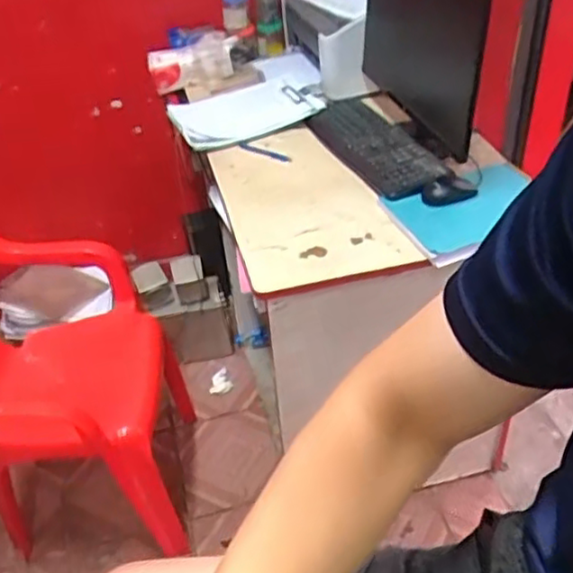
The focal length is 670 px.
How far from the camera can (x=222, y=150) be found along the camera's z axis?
147.7 centimetres

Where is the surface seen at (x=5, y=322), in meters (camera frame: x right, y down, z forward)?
(-0.842, 0.107, 2.008)

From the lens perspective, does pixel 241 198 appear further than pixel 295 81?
No

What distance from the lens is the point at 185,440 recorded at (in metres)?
1.840

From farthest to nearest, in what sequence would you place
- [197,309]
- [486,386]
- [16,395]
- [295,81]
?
[197,309], [295,81], [16,395], [486,386]

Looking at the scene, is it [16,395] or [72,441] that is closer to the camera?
[72,441]

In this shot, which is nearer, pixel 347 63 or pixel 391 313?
pixel 391 313

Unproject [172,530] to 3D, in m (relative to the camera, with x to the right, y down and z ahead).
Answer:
(-0.246, 0.525, 1.440)

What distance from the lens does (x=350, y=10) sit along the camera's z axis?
1.605m

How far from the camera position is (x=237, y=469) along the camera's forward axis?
1687 mm

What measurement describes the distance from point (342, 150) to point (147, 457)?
0.760 m

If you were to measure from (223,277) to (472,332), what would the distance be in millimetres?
1675

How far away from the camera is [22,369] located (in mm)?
1530

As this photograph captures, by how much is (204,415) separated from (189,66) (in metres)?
0.950

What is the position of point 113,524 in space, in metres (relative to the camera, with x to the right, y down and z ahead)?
(-0.444, 0.613, 1.717)

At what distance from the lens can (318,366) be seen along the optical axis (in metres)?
1.243

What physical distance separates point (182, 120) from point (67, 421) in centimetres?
72.5

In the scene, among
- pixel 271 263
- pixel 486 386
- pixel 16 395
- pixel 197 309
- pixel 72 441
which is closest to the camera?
pixel 486 386

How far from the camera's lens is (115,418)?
1313mm

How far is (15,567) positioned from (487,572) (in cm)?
154.4

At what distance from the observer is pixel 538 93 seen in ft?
5.726

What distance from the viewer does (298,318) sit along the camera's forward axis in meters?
1.175

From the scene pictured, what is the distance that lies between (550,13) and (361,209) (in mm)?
801
